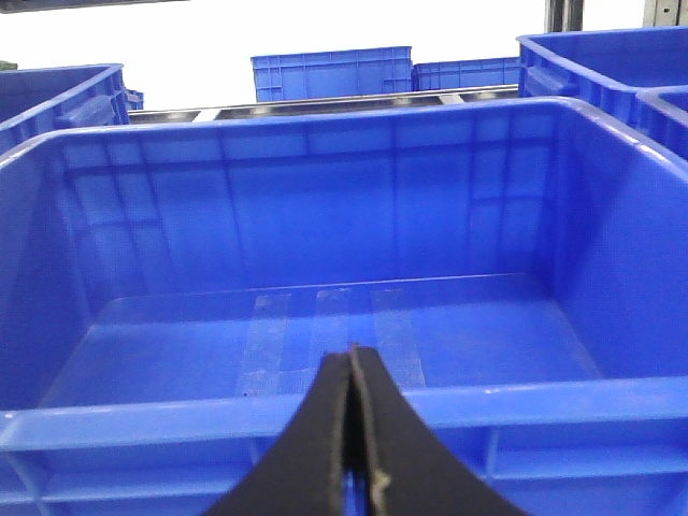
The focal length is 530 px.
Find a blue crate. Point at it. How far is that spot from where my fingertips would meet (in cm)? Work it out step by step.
Where the fingertips would meet: at (354, 391), depth ≈ 11.7 cm
Blue crate: at (371, 70), depth ≈ 145.3 cm
Forward = object depth − fingertip depth = 145.3 − 11.7 = 133.6 cm
Right of the fingertips ≈ 8.1 cm
Down from the fingertips ≈ -51.1 cm
Distance = √(forward² + right² + down²) = √(133.6² + 8.1² + (-51.1)²) = 143.3 cm
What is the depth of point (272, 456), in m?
0.075
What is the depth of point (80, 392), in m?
0.392
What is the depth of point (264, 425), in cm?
14.7
